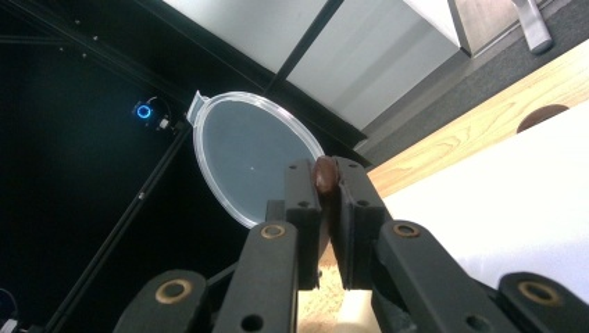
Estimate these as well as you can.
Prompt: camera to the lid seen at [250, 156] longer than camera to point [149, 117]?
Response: no

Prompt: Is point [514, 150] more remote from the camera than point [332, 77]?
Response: no

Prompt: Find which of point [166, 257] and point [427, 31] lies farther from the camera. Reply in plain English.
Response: Point [427, 31], it's more distant.

